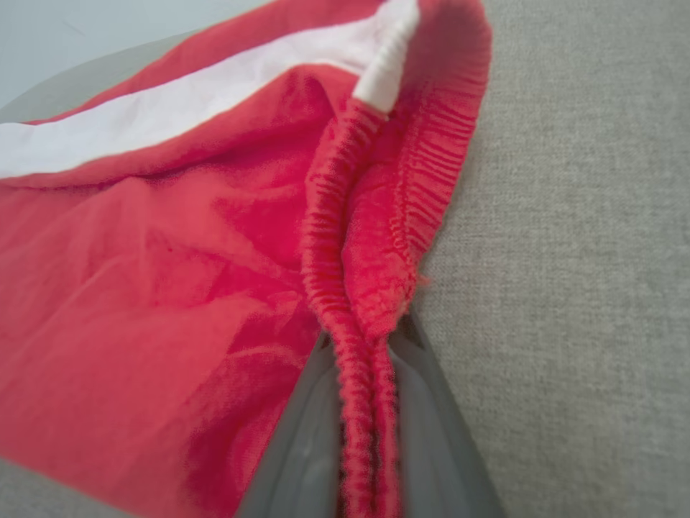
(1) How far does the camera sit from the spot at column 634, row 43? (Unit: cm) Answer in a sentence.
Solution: The estimated depth of the spot at column 634, row 43 from the camera is 12.5 cm.
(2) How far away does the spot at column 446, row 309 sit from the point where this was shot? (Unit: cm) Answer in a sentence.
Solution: The distance between the lens and the spot at column 446, row 309 is 9.4 cm.
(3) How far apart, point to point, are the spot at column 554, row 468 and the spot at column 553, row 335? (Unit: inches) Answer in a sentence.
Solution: The real-world distance between the spot at column 554, row 468 and the spot at column 553, row 335 is approximately 1.2 in.
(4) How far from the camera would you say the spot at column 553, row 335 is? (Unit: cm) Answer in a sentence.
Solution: The z-distance from the camera to the spot at column 553, row 335 is 8.0 cm.
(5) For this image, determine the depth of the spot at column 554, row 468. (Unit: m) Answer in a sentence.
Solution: The spot at column 554, row 468 is at a depth of 0.067 m.
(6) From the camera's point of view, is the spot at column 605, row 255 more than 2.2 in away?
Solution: yes
